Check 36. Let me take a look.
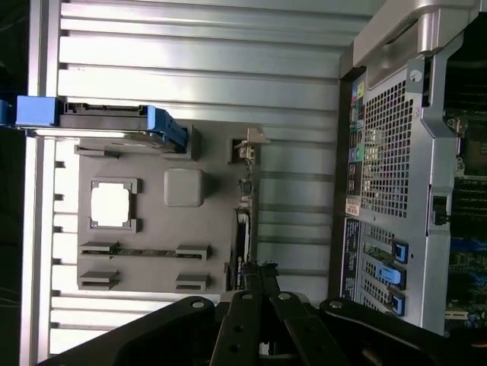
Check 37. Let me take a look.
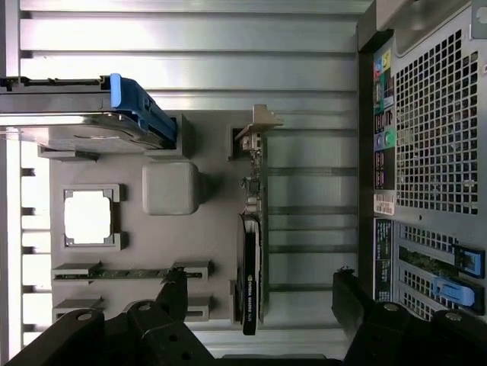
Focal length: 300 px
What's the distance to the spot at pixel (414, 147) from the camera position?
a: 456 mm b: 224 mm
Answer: b: 224 mm
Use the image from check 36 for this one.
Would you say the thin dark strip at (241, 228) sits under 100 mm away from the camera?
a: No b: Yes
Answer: a: No
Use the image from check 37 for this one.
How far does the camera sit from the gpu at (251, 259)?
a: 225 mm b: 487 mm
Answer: a: 225 mm
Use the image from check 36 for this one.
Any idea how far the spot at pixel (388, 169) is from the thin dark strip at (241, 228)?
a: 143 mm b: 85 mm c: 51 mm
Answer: a: 143 mm
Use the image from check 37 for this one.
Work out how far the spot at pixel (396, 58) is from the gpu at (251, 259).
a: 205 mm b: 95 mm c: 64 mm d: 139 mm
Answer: a: 205 mm
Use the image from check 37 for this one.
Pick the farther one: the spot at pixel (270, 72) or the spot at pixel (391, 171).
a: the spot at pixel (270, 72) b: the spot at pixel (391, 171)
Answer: a: the spot at pixel (270, 72)
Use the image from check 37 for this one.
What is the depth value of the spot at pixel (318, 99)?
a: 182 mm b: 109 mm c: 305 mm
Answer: c: 305 mm
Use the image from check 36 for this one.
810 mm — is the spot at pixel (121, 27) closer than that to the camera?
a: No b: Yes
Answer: b: Yes
